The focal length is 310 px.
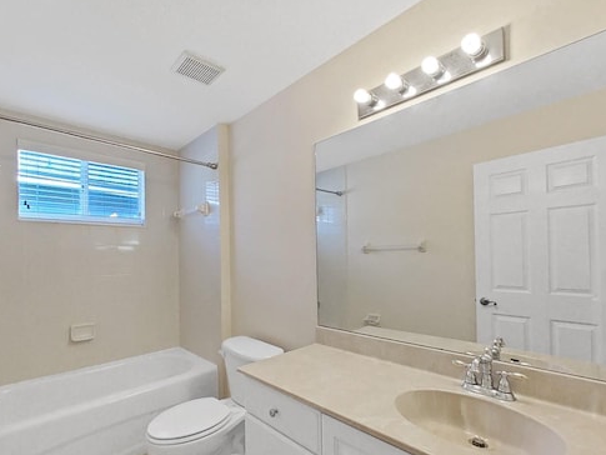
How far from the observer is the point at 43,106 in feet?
7.07

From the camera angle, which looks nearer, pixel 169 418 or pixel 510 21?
pixel 510 21

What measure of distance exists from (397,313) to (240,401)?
1.18 meters

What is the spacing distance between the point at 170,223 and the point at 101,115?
1037 millimetres

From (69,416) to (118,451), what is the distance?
41 centimetres

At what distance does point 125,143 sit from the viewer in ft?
9.01

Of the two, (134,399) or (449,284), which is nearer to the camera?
(449,284)

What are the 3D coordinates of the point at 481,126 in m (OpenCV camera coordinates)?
(0.67, -0.37, 1.24)

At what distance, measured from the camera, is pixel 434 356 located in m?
1.22

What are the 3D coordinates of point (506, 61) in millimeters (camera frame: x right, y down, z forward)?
(717, -575, 1191)

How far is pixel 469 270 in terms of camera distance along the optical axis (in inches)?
48.3

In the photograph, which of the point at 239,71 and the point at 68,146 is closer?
the point at 239,71

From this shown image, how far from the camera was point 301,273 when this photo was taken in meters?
1.84

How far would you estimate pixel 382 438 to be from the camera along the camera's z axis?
0.78 meters

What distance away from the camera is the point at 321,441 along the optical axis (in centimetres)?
95

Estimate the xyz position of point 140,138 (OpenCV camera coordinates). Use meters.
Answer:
(-1.44, -0.77, 2.77)

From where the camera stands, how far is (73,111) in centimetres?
223

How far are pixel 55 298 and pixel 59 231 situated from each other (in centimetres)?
51

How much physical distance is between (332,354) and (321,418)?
0.52 m

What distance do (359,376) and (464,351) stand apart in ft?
1.35

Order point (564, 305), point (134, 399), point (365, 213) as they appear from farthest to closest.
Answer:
point (134, 399) > point (365, 213) > point (564, 305)

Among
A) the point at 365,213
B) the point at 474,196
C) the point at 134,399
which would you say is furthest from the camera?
the point at 134,399

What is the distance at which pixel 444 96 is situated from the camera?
1.34 m
